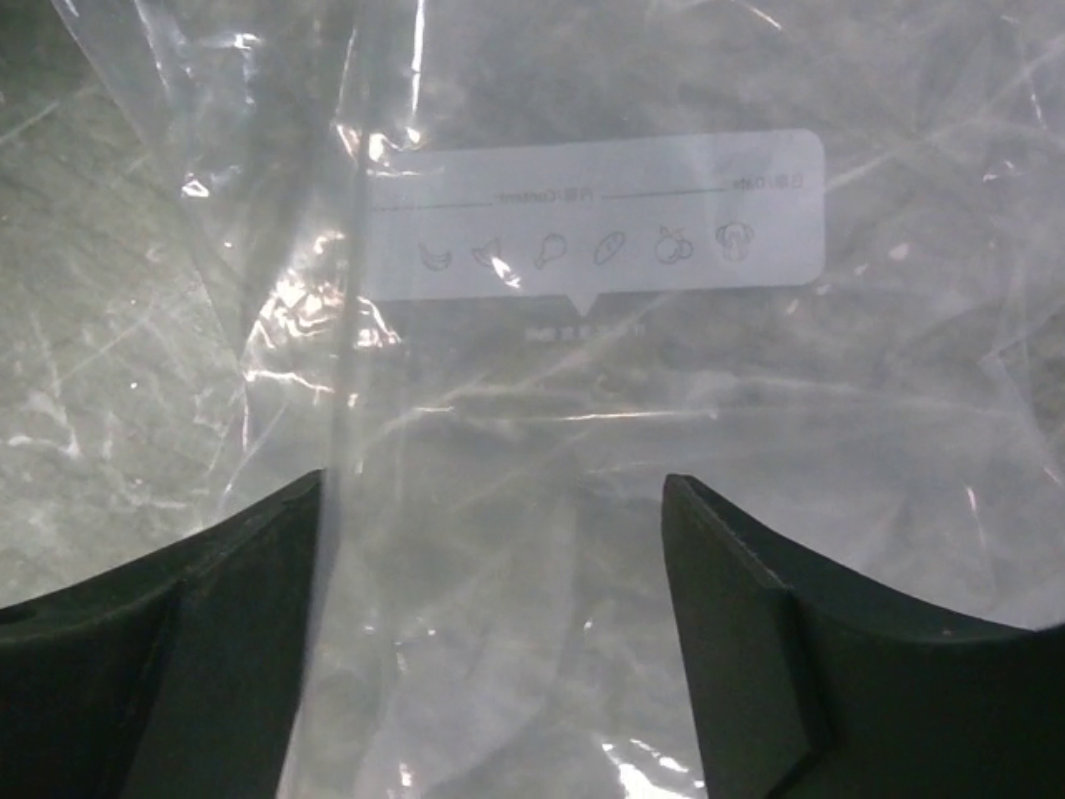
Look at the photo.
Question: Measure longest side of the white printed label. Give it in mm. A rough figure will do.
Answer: ~121 millimetres

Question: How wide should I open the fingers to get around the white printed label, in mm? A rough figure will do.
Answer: ~39 millimetres

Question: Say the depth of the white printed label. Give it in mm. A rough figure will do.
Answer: ~189 millimetres

